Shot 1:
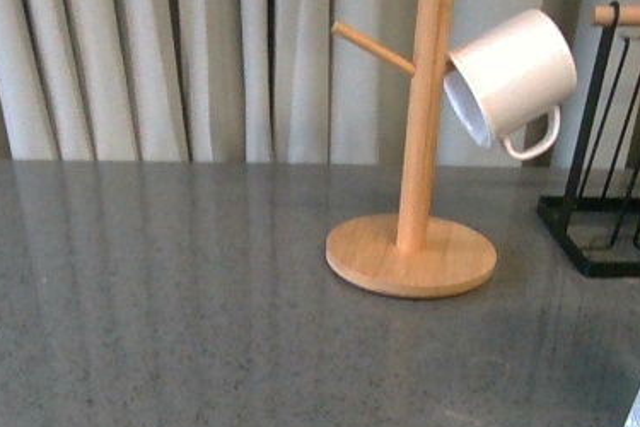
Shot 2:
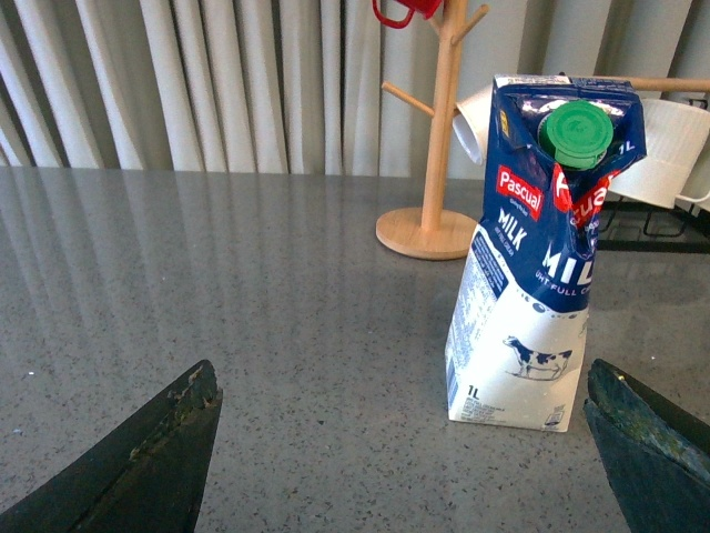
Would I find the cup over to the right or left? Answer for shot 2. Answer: right
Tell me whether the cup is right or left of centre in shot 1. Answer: right
